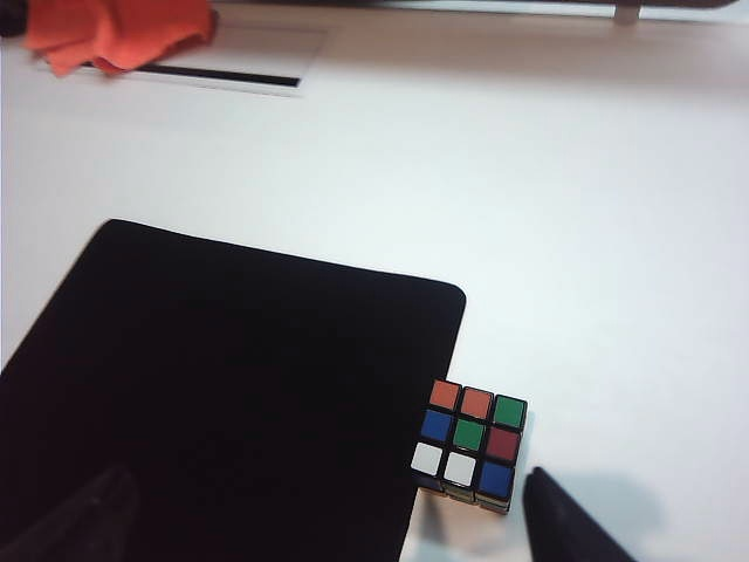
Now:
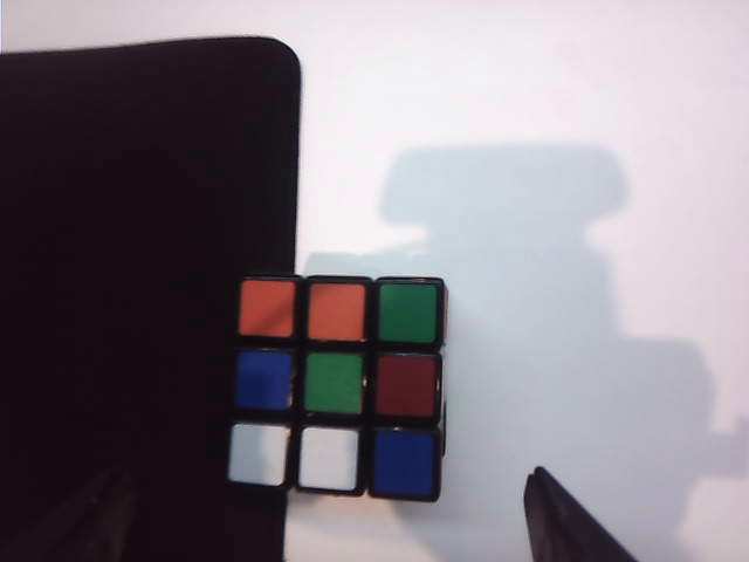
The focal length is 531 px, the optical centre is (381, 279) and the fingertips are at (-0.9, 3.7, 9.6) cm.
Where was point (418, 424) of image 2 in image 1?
[504, 463]
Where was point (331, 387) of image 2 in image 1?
[467, 436]
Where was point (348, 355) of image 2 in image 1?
[477, 424]
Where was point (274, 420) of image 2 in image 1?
[437, 445]
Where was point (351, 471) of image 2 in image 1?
[469, 477]
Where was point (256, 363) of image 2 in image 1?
[434, 418]
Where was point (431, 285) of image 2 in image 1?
[521, 402]
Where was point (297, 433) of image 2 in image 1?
[447, 454]
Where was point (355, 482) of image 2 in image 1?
[470, 483]
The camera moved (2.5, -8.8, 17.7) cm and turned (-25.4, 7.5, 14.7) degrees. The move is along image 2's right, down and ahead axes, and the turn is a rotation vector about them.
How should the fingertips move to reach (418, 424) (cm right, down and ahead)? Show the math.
Match in image 1: (504, 463)
Lens distortion: small
With the camera's turn undone = (504, 463) rotated by (25.4, -7.5, -14.7) degrees = (439, 195)
Parallax in y = 195 − 424 = -229 px
Pixels from centre = 195 − 279 = -84 px
Depth = (focal length × move down − pixels from centre × move ahead) / parallax = (531 × (-8.8) − (-84) × 17.7) / (-229) = (-4672.8 − (-1486.8)) / (-229) = -3186 / (-229) = 13.9 cm
Right of the camera = (x − centre x) × depth / focal length = (418 − 381) × 13.9 / 531 = 1.0 cm
Down from the camera = (y − centre y) × depth / focal length = (424 − 279) × 13.9 / 531 = 3.8 cm
Offset = (right, down, depth) − fingertips = (1.0, 3.8, 13.9) − (-0.9, 3.7, 9.6) = (1.9, 0.1, 4.3) cm
Between the fingers? no
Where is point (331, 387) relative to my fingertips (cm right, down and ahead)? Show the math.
Match in image 1: (467, 436)
Lens distortion: small
With the camera's turn undone = (467, 436) rotated by (25.4, -7.5, -14.7) degrees = (401, 180)
Parallax in y = 180 − 387 = -207 px
Pixels from centre = 180 − 279 = -99 px
Depth = (focal length × move down − pixels from centre × move ahead) / parallax = (531 × (-8.8) − (-99) × 17.7) / (-207) = (-4672.8 − (-1752.3)) / (-207) = -2920.5 / (-207) = 14.1 cm
Right of the camera = (x − centre x) × depth / focal length = (331 − 381) × 14.1 / 531 = -1.3 cm
Down from the camera = (y − centre y) × depth / focal length = (387 − 279) × 14.1 / 531 = 2.9 cm
Offset = (right, down, depth) − fingertips = (-1.3, 2.9, 14.1) − (-0.9, 3.7, 9.6) = (-0.4, -0.8, 4.5) cm
Between the fingers? no
